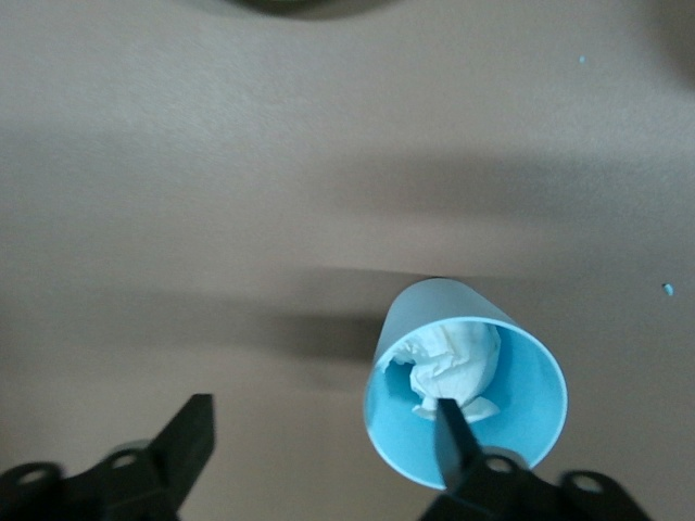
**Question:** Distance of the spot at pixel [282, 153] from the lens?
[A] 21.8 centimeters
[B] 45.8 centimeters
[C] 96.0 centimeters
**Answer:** A

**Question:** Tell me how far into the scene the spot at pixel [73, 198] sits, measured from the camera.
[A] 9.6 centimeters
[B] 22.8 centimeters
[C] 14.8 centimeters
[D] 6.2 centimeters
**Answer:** B

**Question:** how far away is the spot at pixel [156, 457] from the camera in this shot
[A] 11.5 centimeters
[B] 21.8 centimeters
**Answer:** A

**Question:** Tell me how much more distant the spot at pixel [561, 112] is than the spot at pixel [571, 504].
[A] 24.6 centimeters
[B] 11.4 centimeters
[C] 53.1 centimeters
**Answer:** B

